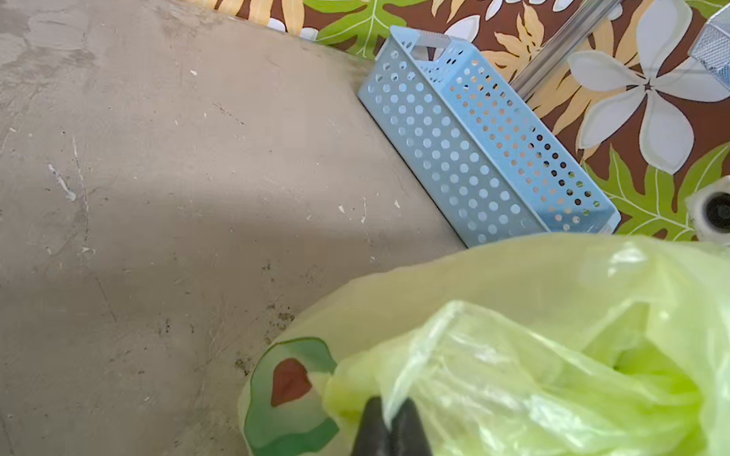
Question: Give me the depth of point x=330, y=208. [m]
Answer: Around 0.382 m

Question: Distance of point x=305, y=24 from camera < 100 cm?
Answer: Yes

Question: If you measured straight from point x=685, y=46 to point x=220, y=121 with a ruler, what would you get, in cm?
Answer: Around 69.4 cm

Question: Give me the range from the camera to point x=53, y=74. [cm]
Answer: Around 30.3 cm

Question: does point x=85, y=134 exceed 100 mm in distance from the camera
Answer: Yes

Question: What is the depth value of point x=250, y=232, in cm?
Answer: Around 32.4 cm

